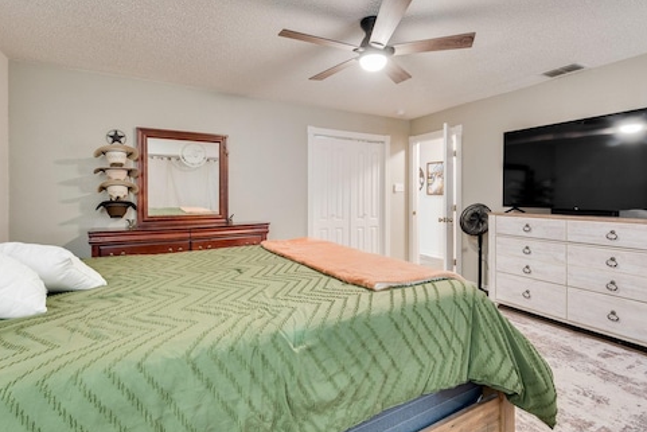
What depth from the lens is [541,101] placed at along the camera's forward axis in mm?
3495

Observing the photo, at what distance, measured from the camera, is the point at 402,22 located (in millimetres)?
2228

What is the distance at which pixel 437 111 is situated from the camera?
4.64m

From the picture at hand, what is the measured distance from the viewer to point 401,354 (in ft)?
4.13

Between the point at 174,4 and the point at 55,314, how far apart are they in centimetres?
187

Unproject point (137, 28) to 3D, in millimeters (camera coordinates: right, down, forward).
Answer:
(-1313, -1334, 2424)

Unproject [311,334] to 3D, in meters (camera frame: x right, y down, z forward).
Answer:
(-0.03, 0.37, 1.12)

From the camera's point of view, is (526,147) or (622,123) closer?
(622,123)

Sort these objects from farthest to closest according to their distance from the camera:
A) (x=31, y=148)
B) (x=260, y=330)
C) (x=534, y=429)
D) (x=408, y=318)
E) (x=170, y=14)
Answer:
1. (x=31, y=148)
2. (x=170, y=14)
3. (x=534, y=429)
4. (x=408, y=318)
5. (x=260, y=330)

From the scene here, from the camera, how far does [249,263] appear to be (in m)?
2.05

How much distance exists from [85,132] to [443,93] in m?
3.73

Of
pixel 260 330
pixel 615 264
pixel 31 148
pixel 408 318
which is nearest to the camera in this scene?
pixel 260 330

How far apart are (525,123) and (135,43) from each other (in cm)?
383

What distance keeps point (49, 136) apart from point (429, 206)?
5619 millimetres

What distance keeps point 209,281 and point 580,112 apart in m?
3.64

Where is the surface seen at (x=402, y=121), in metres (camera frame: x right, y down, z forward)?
(1.23, -1.45, 5.16)

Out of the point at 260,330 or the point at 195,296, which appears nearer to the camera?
the point at 260,330

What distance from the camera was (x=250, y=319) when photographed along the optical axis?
3.74ft

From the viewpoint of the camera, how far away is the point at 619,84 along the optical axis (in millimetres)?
2894

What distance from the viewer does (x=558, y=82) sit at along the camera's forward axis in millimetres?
3329

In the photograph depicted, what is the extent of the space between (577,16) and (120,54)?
345 centimetres

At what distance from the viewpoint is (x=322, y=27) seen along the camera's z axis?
7.62ft

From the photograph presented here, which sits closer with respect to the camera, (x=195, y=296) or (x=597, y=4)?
(x=195, y=296)
